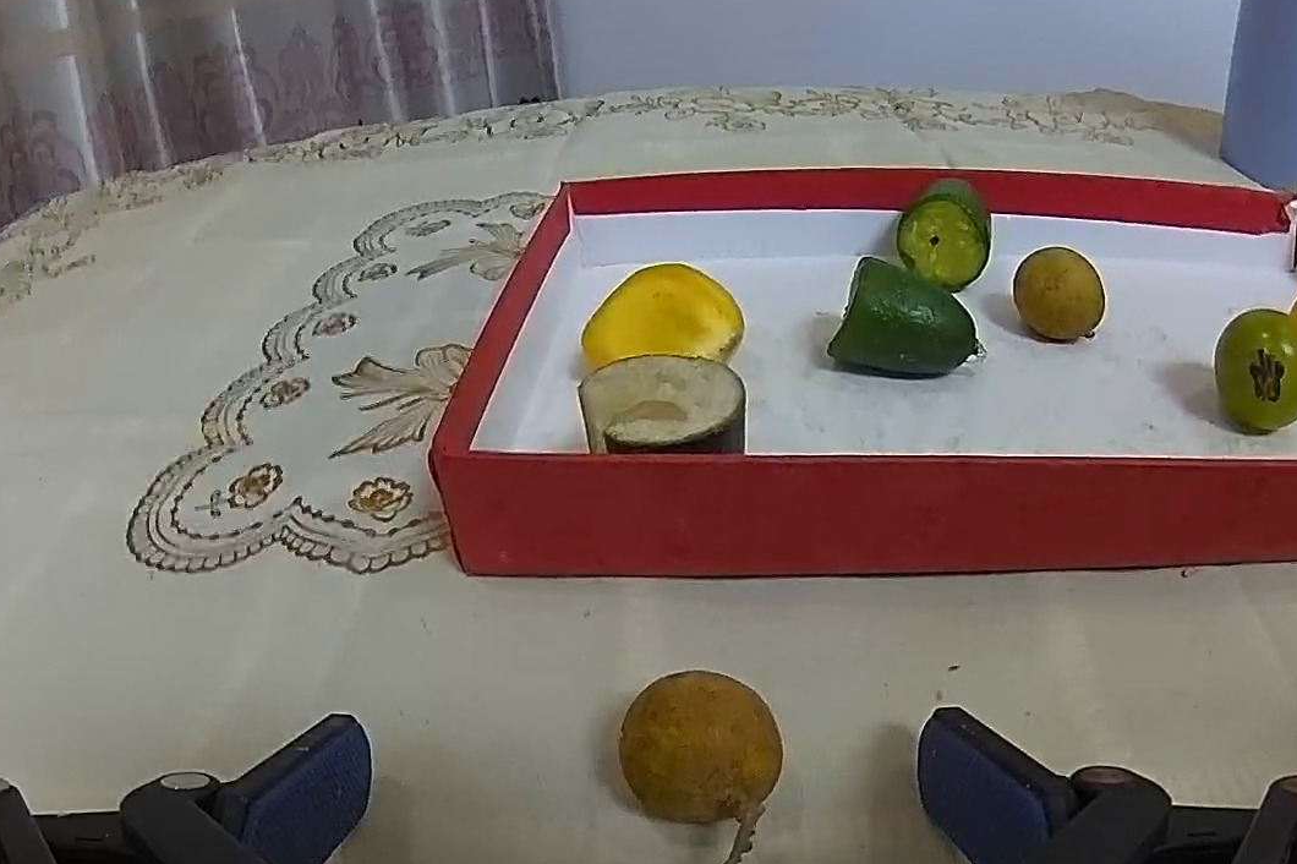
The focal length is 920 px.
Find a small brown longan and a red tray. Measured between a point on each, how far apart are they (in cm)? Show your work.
Small brown longan: pixel (699, 745), depth ≈ 14.1 cm
Red tray: pixel (997, 504), depth ≈ 17.8 cm
Difference across the image ≈ 7.4 cm
Depth difference = 17.8 - 14.1 = 3.7 cm
Total distance = sqrt(difference across the image^2 + depth difference^2) = sqrt(7.4^2 + 3.7^2) = 8.3 cm
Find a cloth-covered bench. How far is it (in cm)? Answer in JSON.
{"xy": [43, 548], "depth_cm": 23.1}
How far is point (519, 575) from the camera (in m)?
0.206
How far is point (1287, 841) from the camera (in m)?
0.071
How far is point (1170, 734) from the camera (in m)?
0.153
